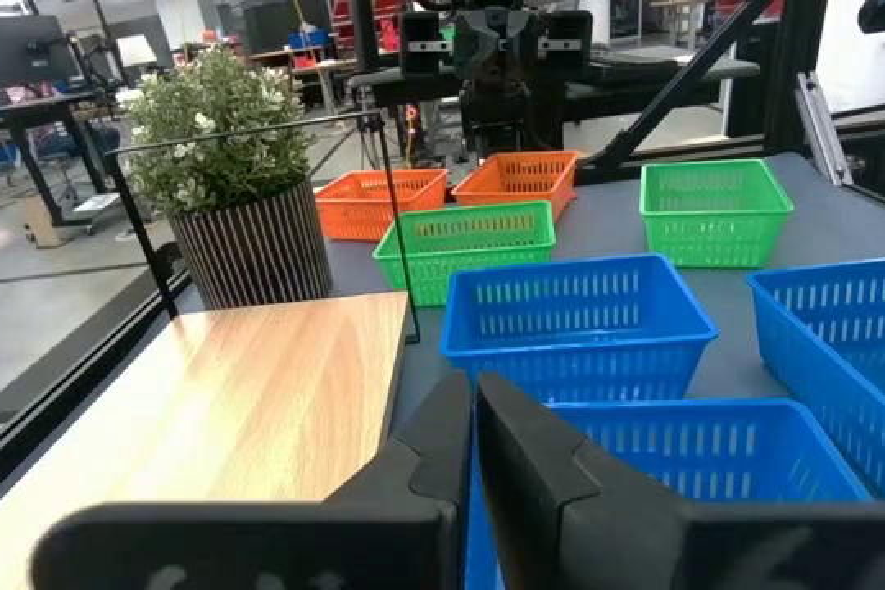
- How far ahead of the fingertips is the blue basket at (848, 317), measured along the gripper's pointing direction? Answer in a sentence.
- The blue basket at (848, 317) is 26.2 centimetres ahead.
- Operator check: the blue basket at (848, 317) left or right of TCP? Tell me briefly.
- Easy: right.
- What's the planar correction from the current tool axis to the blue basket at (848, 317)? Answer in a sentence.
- Move 29.9 centimetres right and 8.8 centimetres down.
